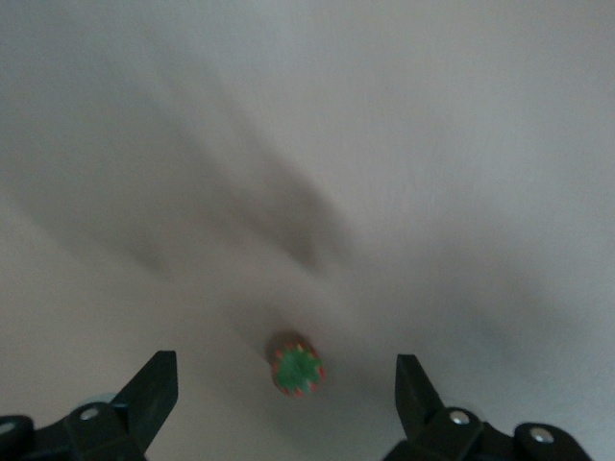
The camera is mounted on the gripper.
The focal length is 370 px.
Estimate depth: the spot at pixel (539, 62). Close to 0.194 m.
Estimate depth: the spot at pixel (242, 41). Close to 0.189 m.
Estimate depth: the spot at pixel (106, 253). Close to 0.221 m.
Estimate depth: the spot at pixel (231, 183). Close to 0.210 m.
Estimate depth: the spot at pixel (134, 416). Close to 0.116 m.
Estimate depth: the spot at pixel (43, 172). Close to 0.206 m.
